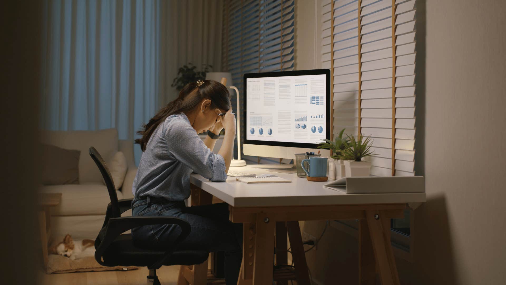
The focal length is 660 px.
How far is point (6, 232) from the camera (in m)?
1.34
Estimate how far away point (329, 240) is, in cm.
359.1
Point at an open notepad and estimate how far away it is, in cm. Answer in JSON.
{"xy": [263, 179], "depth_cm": 296.6}
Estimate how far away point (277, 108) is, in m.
3.40
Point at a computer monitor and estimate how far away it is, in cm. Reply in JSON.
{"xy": [286, 112], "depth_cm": 335.9}
